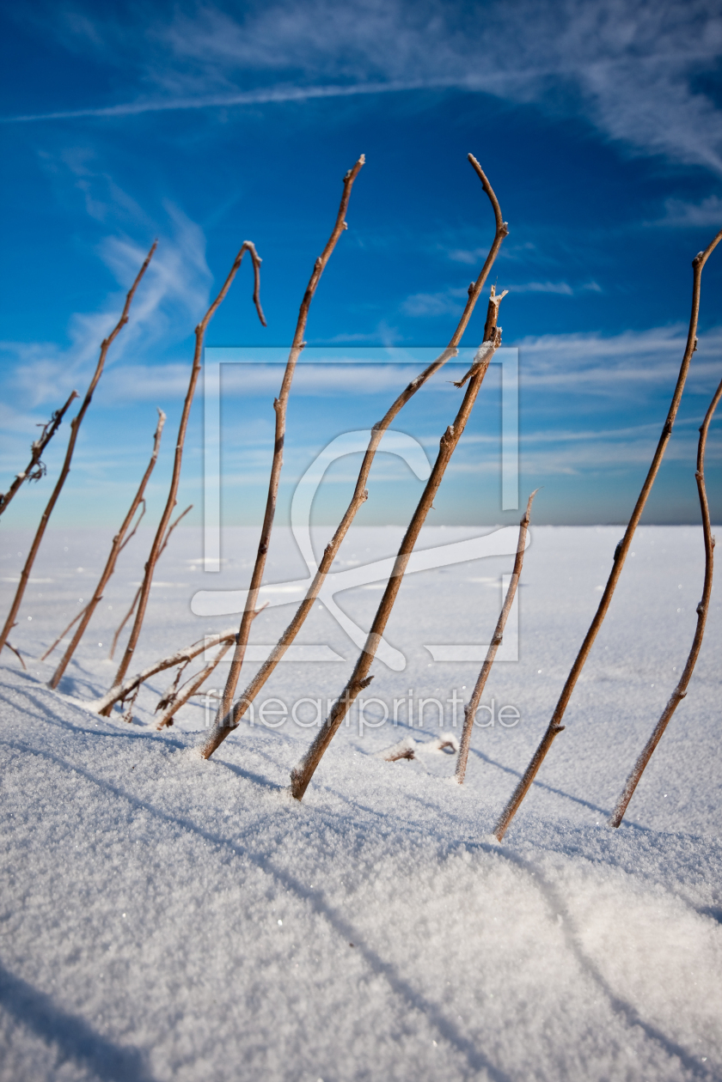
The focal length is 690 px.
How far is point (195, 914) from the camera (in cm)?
36.7
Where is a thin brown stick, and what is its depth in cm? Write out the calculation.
Pixel: (361, 487)
Edges: (209, 756), (499, 210)
Size in the image = √((499 − 209)² + (756 − 210)²) = 618 px
True size ≈ 43.0 cm
Distance from the camera = focal length × true size / size in the image = 690 × 43.0 / 618 = 48.0 cm
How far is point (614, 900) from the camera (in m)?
0.42
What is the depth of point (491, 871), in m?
0.41
